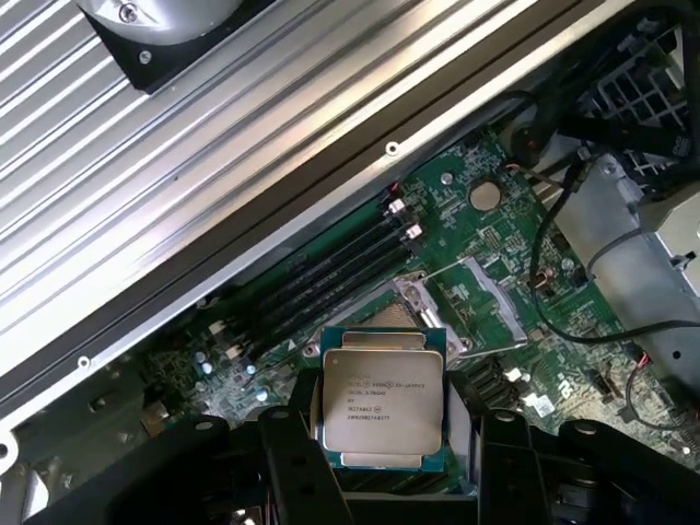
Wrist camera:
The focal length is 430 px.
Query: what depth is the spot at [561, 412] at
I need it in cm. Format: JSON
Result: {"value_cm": 29.6}
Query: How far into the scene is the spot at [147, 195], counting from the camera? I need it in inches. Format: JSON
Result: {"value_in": 13.1}
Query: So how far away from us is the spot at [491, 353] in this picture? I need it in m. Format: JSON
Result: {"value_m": 0.297}
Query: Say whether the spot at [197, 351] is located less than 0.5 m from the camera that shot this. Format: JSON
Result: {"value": true}
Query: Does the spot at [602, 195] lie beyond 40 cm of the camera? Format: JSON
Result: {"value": false}
